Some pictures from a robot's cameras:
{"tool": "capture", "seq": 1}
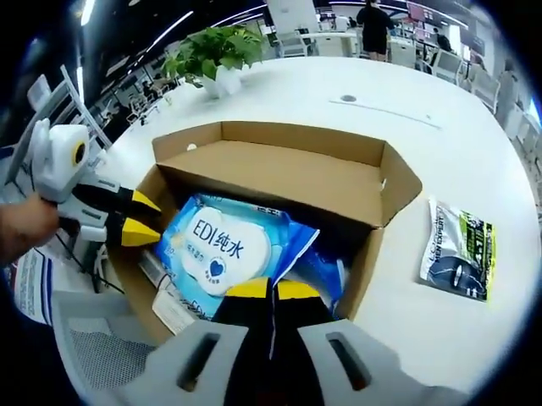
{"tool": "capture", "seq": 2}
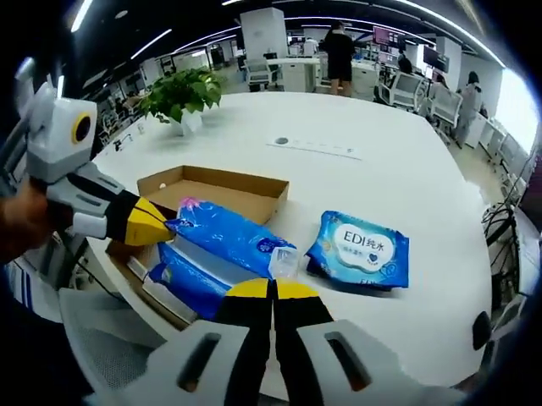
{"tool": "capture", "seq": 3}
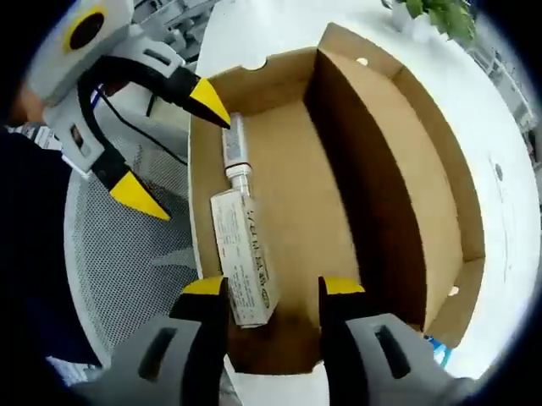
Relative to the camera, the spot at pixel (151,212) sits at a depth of 4.0 inches.
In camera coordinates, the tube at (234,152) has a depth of 7.7 inches.
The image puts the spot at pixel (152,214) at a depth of 4.1 inches.
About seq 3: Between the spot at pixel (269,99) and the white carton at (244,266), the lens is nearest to the white carton at (244,266).
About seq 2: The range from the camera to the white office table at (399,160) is 16.9 inches.
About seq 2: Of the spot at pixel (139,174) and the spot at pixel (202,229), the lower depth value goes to the spot at pixel (202,229).
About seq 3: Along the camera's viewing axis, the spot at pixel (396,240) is 4.6 inches out.
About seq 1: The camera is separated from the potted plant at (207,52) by 15.6 inches.
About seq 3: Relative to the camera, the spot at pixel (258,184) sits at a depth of 8.3 inches.
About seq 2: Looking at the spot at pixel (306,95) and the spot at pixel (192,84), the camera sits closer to the spot at pixel (192,84).
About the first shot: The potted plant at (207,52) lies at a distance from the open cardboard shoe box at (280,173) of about 21.2 inches.
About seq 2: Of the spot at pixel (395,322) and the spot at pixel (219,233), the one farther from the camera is the spot at pixel (395,322).
